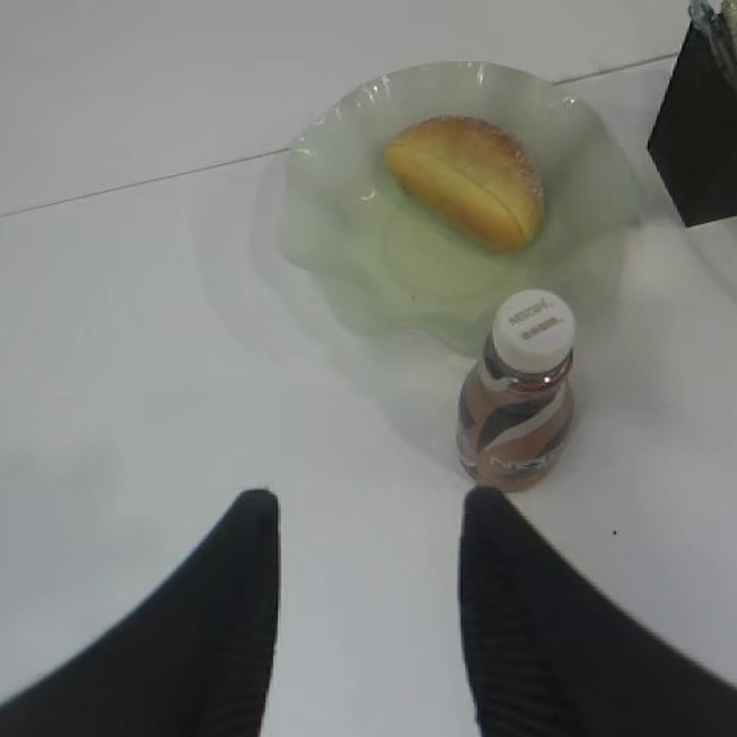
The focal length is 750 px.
Of the bread at (465, 177) and the coffee at (519, 393), which one is farther from the camera? Answer: bread
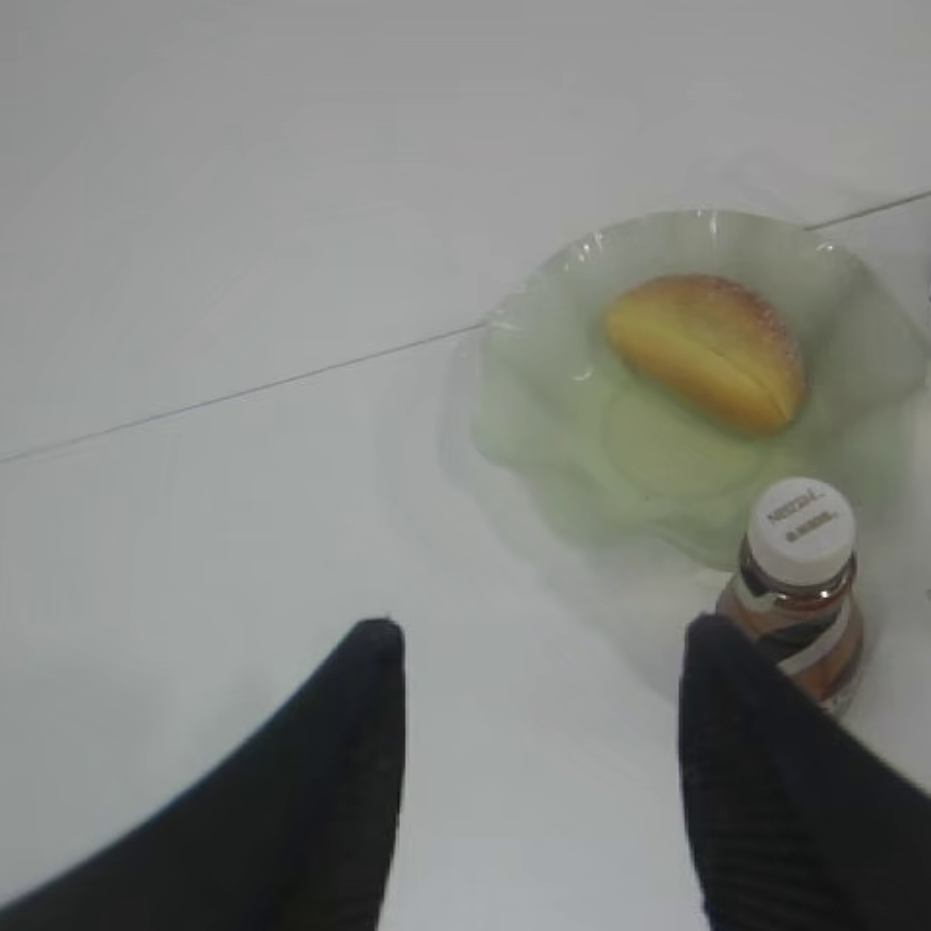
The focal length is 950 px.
Of the coffee bottle at (796, 584) and the bread at (706, 350), which one is farther from the camera? Answer: bread
